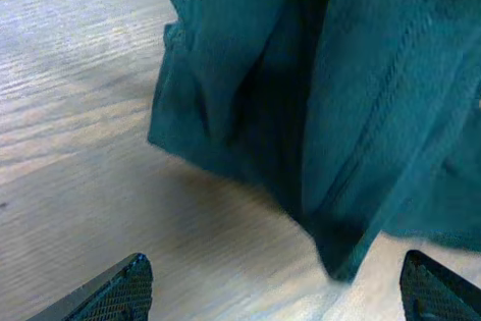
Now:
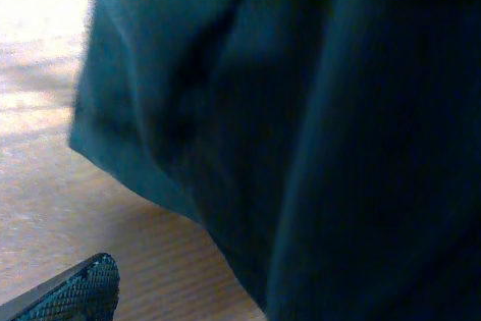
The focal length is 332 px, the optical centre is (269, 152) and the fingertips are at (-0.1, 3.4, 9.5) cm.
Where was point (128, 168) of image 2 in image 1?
[197, 152]
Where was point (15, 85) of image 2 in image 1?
[100, 102]
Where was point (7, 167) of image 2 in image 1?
[108, 162]
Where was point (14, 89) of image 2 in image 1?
[98, 105]
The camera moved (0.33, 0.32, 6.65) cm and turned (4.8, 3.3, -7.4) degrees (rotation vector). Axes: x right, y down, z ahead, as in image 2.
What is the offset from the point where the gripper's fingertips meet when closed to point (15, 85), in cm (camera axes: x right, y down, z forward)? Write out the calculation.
Match in image 1: (100, 102)
Lens distortion: small
With the camera's turn undone = (100, 102) rotated by (-4.8, -3.3, 7.4) degrees = (84, 106)
Disparity in x = 84 - 15 = 69 px
Pixels from centre = 84 - 269 = -185 px
Depth = (focal length * move right - pixels from centre * move ahead) / disparity = (332 * 0.33 - (-185) * 6.65) / 69 = (109.56 - (-1230.25)) / 69 = 1339.81 / 69 = 19.4 cm
Right of the camera ~ -15.1 cm
Down from the camera ~ -4.0 cm
Offset = (right, down, depth) - fingertips = (-15.1, -4.0, 19.4) - (-0.1, 3.4, 9.5) = (-15.0, -7.4, 9.9) cm
Between the fingers? no
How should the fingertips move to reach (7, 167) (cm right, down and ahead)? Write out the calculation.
Match in image 1: (108, 162)
Lens distortion: small
With the camera's turn undone = (108, 162) rotated by (-4.8, -3.3, 7.4) degrees = (81, 168)
Disparity in x = 81 - 7 = 74 px
Pixels from centre = 81 - 269 = -188 px
Depth = (focal length * move right - pixels from centre * move ahead) / disparity = (332 * 0.33 - (-188) * 6.65) / 74 = (109.56 - (-1250.2)) / 74 = 1359.76 / 74 = 18.4 cm
Right of the camera ~ -14.7 cm
Down from the camera ~ 0.8 cm
Offset = (right, down, depth) - fingertips = (-14.7, 0.8, 18.4) - (-0.1, 3.4, 9.5) = (-14.6, -2.6, 8.9) cm
Between the fingers? no
